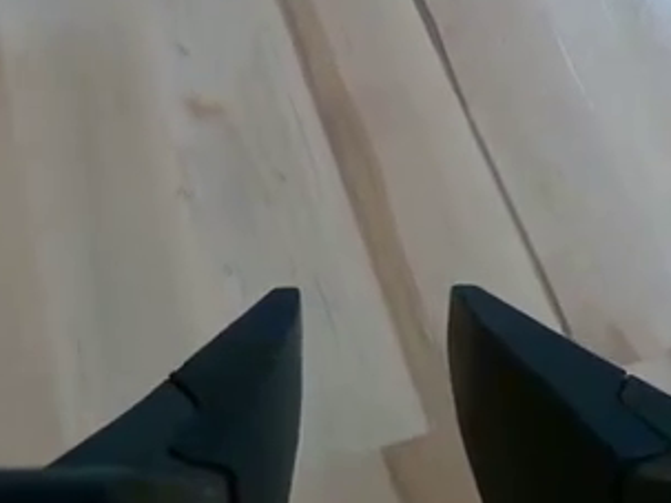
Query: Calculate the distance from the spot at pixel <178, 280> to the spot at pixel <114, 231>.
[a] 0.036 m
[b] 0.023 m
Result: [b] 0.023 m
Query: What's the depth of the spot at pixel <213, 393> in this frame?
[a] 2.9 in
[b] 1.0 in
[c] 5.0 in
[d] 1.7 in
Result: [a] 2.9 in
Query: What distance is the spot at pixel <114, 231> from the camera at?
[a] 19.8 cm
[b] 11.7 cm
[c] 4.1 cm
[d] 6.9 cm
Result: [a] 19.8 cm
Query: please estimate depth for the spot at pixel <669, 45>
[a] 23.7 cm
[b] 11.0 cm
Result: [a] 23.7 cm
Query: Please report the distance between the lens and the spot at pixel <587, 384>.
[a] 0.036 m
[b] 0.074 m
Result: [b] 0.074 m
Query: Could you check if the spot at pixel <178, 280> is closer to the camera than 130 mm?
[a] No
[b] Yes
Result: [a] No
